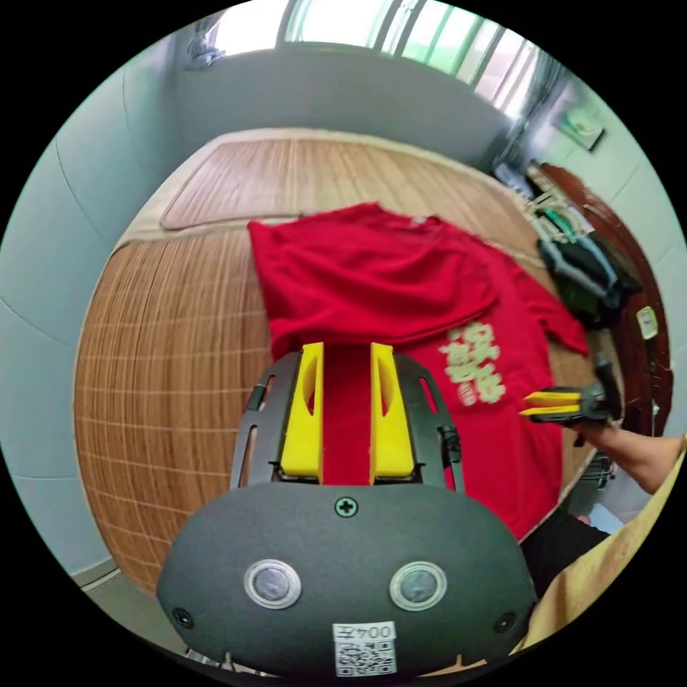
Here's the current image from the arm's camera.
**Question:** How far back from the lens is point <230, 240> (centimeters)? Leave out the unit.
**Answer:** 32.1

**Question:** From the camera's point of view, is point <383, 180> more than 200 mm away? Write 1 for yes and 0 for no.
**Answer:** 1

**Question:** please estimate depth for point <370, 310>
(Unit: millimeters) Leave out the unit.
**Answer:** 310

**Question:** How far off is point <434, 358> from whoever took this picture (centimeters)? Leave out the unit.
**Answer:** 30.6

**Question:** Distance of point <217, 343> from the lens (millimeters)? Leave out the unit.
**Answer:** 263

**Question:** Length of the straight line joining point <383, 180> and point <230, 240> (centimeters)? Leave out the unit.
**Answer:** 48.9

